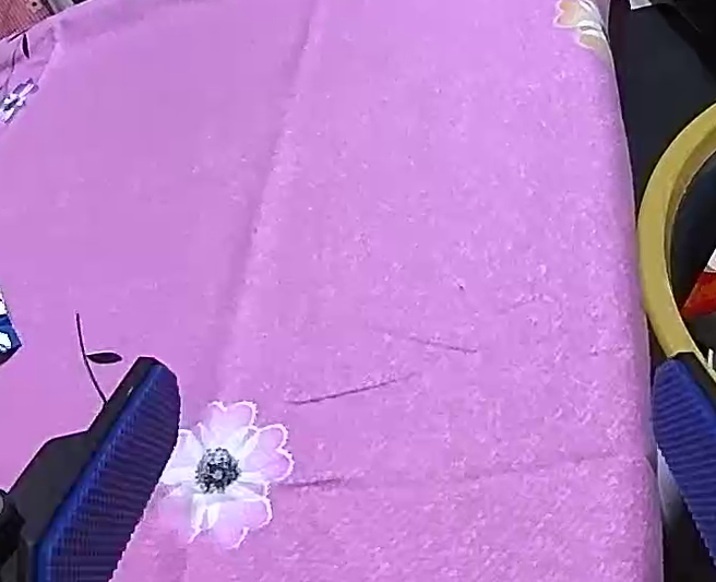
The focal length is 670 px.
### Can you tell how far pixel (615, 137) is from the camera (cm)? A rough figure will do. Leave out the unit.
25

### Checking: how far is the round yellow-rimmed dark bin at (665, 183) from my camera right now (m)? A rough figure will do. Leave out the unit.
0.27

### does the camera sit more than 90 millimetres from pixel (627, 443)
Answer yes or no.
yes

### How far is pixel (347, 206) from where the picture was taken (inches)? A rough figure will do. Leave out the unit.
11

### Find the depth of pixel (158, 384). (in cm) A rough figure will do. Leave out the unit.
11

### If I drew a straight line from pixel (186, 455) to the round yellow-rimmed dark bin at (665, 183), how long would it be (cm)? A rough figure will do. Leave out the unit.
22

